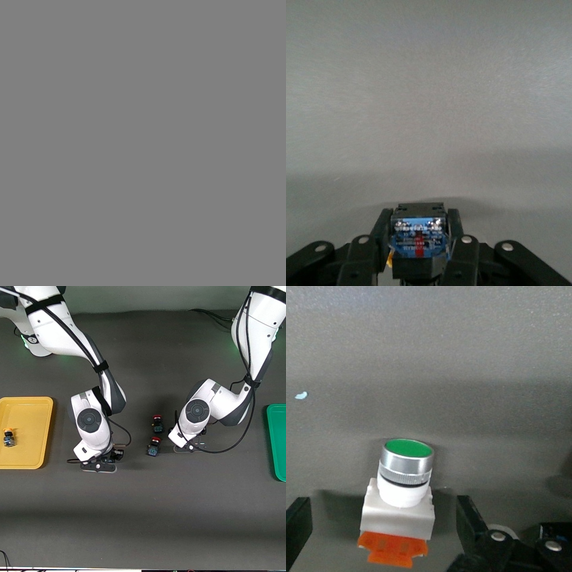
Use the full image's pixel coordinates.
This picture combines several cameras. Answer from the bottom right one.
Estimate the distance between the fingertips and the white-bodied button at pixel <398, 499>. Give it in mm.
My estimate: 42 millimetres.
